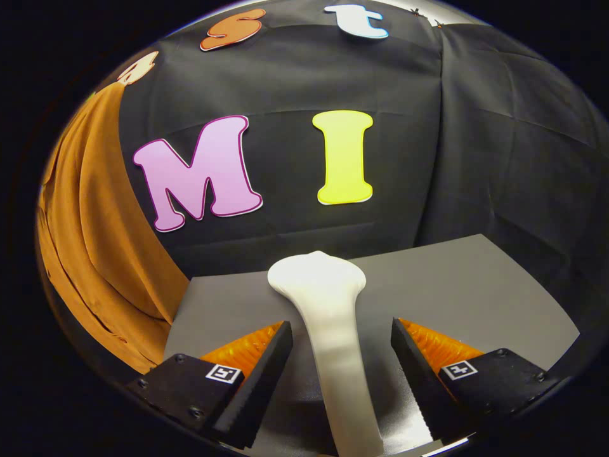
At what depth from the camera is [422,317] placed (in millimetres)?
171

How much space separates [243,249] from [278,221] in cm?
16.2

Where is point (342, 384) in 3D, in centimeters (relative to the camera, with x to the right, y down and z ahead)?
(2.0, 12.7, 10.5)

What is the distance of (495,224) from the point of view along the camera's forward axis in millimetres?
527

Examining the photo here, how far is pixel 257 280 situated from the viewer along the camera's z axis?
268 mm

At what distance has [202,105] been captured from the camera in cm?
42.5

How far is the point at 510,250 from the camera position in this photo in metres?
0.472

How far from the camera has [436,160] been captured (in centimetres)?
63.1

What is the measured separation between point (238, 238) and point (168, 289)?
1.381 feet

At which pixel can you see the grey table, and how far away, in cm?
[470,285], 19.0 cm

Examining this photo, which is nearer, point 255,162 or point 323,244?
point 255,162

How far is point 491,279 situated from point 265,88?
2.272 ft

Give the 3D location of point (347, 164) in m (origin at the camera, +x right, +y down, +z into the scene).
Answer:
(0.124, -0.227, 0.598)

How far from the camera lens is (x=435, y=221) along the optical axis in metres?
0.738

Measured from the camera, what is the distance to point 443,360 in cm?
6.6

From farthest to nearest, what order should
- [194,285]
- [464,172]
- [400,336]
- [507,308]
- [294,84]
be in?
[464,172] → [294,84] → [194,285] → [507,308] → [400,336]

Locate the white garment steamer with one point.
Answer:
(330, 330)

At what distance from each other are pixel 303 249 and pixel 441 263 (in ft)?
1.712

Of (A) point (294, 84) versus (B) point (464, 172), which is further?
(B) point (464, 172)
